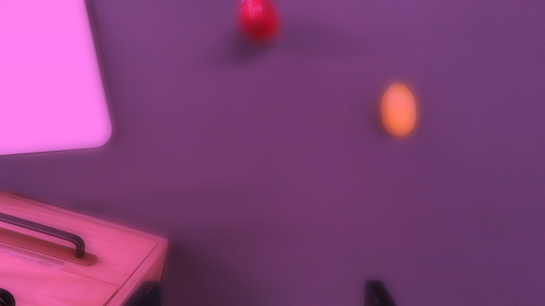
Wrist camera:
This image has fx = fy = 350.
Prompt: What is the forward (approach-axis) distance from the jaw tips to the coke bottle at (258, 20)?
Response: ~31.3cm

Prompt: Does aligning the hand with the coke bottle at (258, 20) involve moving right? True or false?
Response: False

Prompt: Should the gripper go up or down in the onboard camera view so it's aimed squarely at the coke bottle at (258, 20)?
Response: Up

